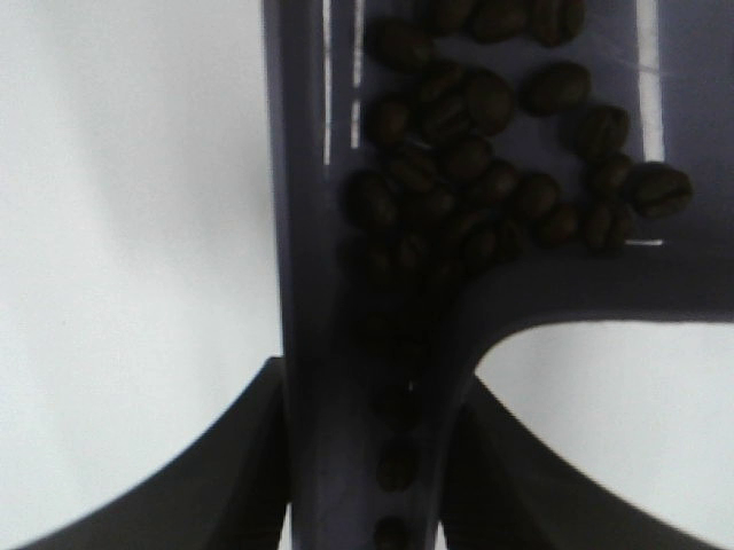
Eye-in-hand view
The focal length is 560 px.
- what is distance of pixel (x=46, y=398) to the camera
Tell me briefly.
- About 19.1cm from the camera.
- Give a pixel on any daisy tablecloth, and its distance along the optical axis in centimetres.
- No daisy tablecloth in view, so I can't say.
